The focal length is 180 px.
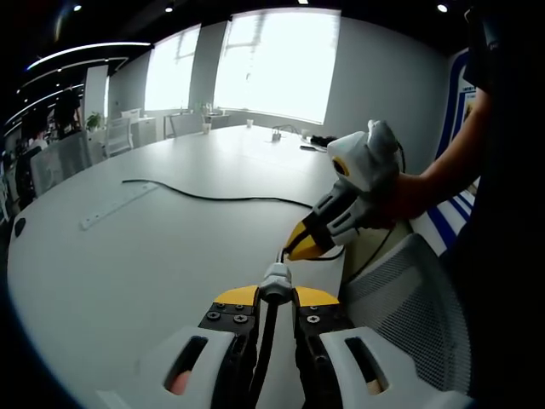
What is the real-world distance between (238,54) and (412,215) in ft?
10.871

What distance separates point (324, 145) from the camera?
146.8cm

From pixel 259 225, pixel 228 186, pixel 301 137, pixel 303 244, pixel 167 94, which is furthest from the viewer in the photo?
pixel 167 94

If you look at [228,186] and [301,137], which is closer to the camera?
[228,186]

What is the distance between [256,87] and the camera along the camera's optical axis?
7.753ft

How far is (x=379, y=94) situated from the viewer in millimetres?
1730

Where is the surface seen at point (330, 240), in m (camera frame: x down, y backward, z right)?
(0.042, -0.214, 0.068)

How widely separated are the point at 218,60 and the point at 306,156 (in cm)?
284.2

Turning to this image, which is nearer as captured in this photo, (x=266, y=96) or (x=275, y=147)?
(x=275, y=147)

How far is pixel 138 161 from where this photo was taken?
666 mm

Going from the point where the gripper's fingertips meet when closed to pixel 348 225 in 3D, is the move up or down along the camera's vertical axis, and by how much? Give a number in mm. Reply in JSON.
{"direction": "up", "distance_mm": 36}

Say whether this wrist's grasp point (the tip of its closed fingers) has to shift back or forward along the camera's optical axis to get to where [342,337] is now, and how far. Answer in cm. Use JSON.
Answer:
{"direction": "back", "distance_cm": 6.1}

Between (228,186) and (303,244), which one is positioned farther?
(228,186)

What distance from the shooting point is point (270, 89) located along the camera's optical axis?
231.4 cm

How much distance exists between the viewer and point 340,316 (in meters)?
0.071

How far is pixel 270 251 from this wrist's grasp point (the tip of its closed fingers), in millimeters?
239

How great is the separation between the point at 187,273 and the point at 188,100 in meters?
3.732

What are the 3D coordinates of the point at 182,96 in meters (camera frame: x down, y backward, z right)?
(-2.255, -2.833, -1.916)

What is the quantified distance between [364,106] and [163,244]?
2.535 metres

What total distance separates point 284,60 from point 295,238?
281.4cm

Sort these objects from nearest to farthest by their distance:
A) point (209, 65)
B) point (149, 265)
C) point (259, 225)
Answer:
point (149, 265)
point (259, 225)
point (209, 65)

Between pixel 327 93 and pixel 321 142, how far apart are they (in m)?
1.193

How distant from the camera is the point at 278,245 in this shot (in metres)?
0.370

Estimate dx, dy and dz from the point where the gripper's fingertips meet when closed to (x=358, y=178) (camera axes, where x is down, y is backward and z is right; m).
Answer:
(-0.089, -0.066, 0.086)

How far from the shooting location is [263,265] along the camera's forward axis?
32.1 centimetres

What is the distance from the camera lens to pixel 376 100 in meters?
1.791

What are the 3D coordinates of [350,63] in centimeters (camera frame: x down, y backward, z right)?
(-190.1, -167.8, 99.0)
